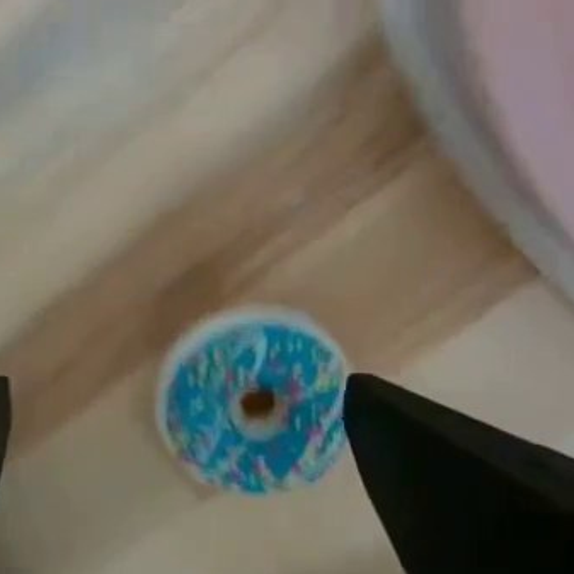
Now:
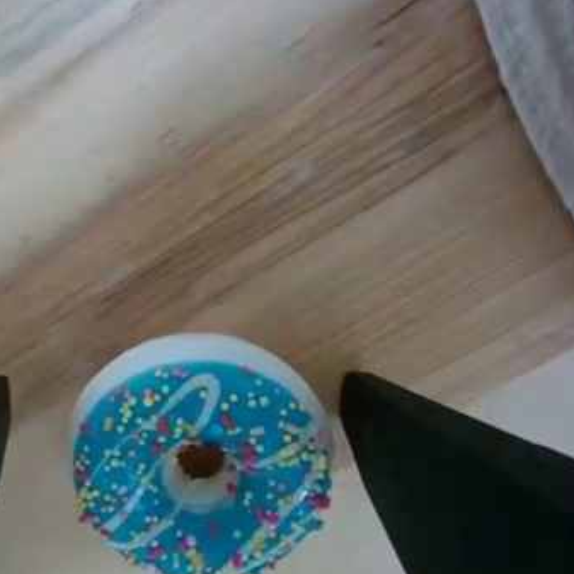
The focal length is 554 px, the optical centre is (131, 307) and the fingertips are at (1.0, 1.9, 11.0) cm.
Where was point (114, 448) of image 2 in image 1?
[197, 398]
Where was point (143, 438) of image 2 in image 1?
[218, 388]
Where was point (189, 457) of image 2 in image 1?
[249, 401]
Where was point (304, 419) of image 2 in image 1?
[328, 356]
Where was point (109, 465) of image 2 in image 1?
[195, 411]
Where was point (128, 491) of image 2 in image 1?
[212, 430]
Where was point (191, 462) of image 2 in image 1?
[251, 405]
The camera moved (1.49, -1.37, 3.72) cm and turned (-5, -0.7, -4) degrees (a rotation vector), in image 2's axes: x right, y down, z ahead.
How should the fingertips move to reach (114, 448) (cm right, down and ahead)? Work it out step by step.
Match in image 1: (197, 398)
Lens distortion: small
Without the rotation = (197, 398) rotated by (5, 0.7, 4) degrees = (198, 354)
Shift in y = 354 - 448 = -94 px
Pixels from centre = 354 - 307 = 47 px
Depth = (focal length × move down - pixels from centre × move ahead) / shift = (554 × (-1.37) - 47 × 3.72) / (-94) = (-758.98 - 174.84) / (-94) = -933.82 / (-94) = 9.9 cm
Right of the camera = (x - centre x) × depth / focal length = (114 - 131) × 9.9 / 554 = -0.3 cm
Down from the camera = (y - centre y) × depth / focal length = (448 - 307) × 9.9 / 554 = 2.5 cm
From the fingertips = (right, down, depth) - fingertips = (-0.3, 2.5, 9.9) - (1.0, 1.9, 11.0) = (-1.3, 0.6, -1.1) cm
Between the fingers? yes
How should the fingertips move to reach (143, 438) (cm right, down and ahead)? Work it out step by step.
Match in image 1: (218, 388)
Lens distortion: small
Without the rotation = (218, 388) rotated by (5, 0.7, 4) degrees = (220, 345)
Shift in y = 345 - 438 = -93 px
Pixels from centre = 345 - 307 = 38 px
Depth = (focal length × move down - pixels from centre × move ahead) / shift = (554 × (-1.37) - 38 × 3.72) / (-93) = (-758.98 - 141.36) / (-93) = -900.34 / (-93) = 9.7 cm
Right of the camera = (x - centre x) × depth / focal length = (143 - 131) × 9.7 / 554 = 0.2 cm
Down from the camera = (y - centre y) × depth / focal length = (438 - 307) × 9.7 / 554 = 2.3 cm
From the fingertips = (right, down, depth) - fingertips = (0.2, 2.3, 9.7) - (1.0, 1.9, 11.0) = (-0.8, 0.4, -1.3) cm
Between the fingers? yes
